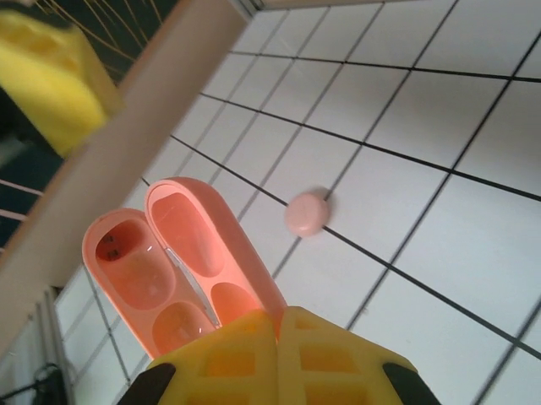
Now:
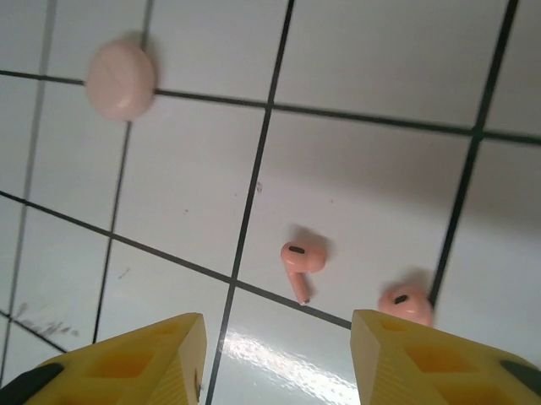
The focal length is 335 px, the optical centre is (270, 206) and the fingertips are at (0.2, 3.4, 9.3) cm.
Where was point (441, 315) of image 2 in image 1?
out of view
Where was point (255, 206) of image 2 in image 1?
[360, 322]
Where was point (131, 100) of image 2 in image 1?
[308, 228]
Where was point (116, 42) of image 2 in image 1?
[313, 193]
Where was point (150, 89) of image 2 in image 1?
[321, 225]
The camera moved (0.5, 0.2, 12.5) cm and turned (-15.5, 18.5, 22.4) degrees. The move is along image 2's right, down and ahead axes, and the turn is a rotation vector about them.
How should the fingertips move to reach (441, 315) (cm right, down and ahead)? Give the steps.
Same point in image 1: out of view, so can't triangulate
Depth ≈ 14.7 cm
Right of the camera ≈ 7.6 cm
Down from the camera ≈ 4.9 cm
From the fingertips = (right, down, depth) − fingertips = (7.6, 4.9, 14.7) − (0.2, 3.4, 9.3) = (7.4, 1.5, 5.4) cm
Between the fingers? no
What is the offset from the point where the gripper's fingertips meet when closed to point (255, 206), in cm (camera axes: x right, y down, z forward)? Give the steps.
Same point in image 1: (360, 322)
Lens distortion: small, but the parallax is too slight for a reliable depth
Depth ≈ 18.4 cm
Right of the camera = (x − centre x) × depth ÷ focal length = (255 − 270) × 18.4 ÷ 335 = -0.8 cm
Down from the camera = (y − centre y) × depth ÷ focal length = (206 − 206) × 18.4 ÷ 335 = 0.0 cm
From the fingertips = (right, down, depth) − fingertips = (-0.8, 0.0, 18.4) − (0.2, 3.4, 9.3) = (-1.0, -3.4, 9.1) cm
Between the fingers? no
